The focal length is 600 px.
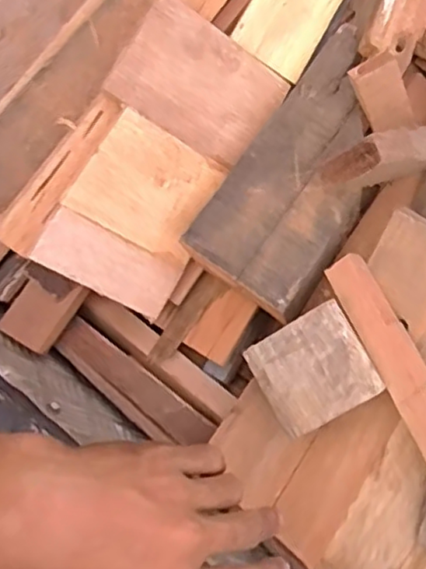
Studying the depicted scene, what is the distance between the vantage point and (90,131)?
1.724 feet

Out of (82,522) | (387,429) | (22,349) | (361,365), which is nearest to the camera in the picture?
(82,522)

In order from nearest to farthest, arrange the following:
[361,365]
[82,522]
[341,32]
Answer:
[82,522] < [361,365] < [341,32]

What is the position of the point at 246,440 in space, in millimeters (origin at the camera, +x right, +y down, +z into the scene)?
(29, 121, 521)

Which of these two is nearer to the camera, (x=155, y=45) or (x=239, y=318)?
(x=155, y=45)

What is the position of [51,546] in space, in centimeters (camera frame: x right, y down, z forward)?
(-6.7, 10.9, 30.1)

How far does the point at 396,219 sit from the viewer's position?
0.458m

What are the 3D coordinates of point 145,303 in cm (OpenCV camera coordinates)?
(-5.6, 1.3, 55.3)

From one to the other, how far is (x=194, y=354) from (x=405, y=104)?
29.3 centimetres

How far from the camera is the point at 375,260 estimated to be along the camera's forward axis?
47.5cm

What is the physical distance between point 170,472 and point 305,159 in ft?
0.914

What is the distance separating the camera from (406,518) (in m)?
0.471

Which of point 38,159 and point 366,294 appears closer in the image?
point 366,294

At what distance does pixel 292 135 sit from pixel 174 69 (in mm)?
118

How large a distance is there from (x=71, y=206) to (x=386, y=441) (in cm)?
31.1

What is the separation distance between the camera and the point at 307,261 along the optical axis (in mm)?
479

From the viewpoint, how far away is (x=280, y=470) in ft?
1.663

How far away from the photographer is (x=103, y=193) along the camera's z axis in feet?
1.697

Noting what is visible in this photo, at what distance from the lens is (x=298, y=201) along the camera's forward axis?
49.5 cm

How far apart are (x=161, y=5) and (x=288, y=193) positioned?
198 millimetres

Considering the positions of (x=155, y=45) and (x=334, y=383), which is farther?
(x=155, y=45)

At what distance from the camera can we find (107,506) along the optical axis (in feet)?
1.021
